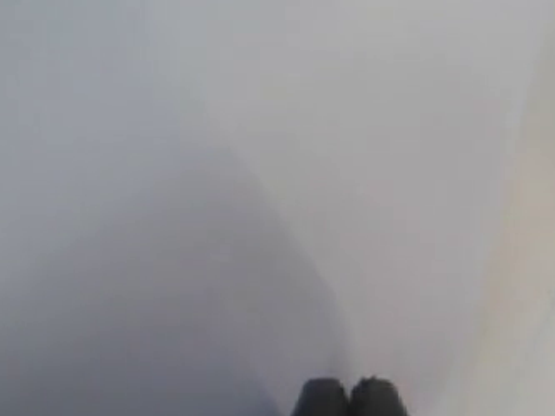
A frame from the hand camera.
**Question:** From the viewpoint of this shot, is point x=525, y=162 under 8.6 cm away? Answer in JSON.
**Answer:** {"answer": false}

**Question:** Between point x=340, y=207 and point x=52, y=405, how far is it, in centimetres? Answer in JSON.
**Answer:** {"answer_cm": 5.1}

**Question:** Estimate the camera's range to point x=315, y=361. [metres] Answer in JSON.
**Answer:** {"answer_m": 0.124}

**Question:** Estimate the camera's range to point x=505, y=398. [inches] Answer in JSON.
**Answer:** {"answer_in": 5.9}

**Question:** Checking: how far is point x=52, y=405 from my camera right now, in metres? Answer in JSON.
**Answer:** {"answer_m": 0.100}

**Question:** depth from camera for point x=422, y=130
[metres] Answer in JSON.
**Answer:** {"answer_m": 0.138}

